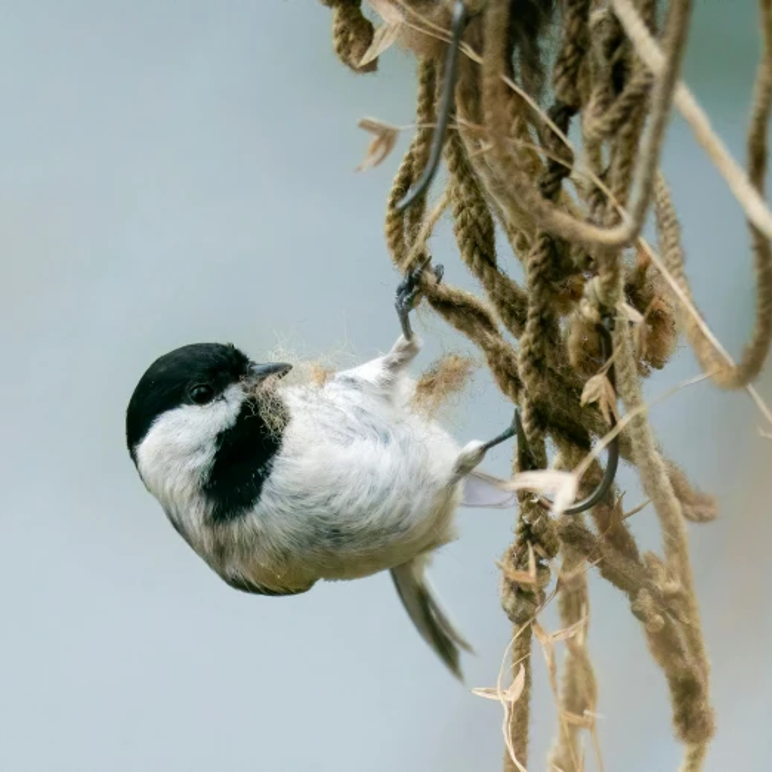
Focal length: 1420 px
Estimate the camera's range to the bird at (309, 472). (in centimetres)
30.3 centimetres
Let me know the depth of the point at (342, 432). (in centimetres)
31.4 centimetres
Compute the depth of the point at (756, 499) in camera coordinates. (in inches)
12.0 inches
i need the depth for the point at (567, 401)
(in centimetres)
25.5 centimetres
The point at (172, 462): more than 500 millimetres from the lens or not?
Nope
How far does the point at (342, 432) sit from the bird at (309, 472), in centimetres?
1.5 centimetres
